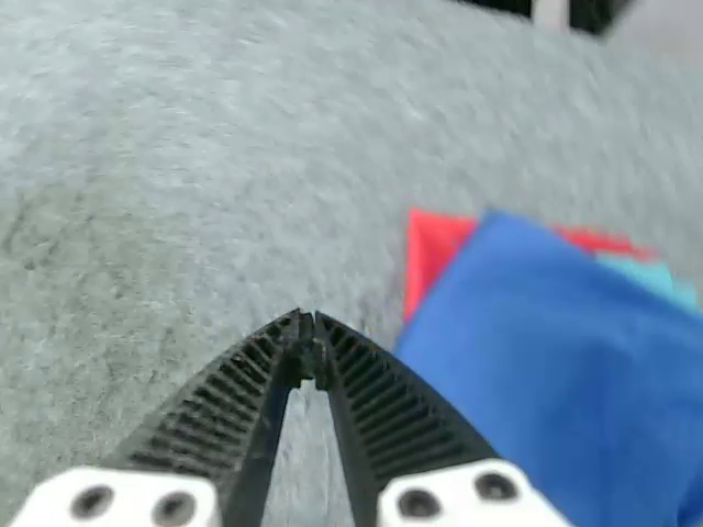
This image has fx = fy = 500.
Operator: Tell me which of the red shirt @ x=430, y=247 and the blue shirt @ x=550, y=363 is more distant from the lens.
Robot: The red shirt.
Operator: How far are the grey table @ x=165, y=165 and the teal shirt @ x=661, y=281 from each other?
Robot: Roughly 33.4cm.
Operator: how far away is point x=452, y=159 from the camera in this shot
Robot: Roughly 37.1cm.
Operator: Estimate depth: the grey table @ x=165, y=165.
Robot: Roughly 35.1cm.
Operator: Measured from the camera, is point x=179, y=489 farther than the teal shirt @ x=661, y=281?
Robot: No.
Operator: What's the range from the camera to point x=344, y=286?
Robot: Roughly 34.0cm.
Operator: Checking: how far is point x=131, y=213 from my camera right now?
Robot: Roughly 34.1cm.
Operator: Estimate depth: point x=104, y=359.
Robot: Roughly 31.6cm.
